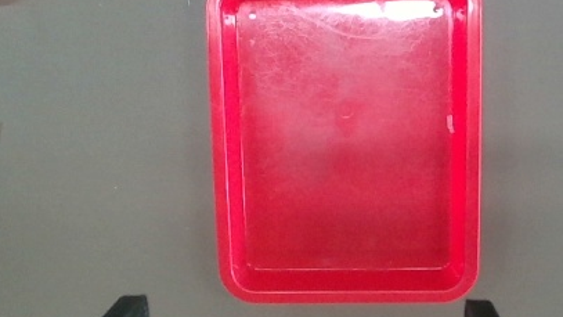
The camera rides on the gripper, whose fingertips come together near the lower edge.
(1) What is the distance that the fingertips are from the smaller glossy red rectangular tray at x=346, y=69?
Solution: 15.7 inches
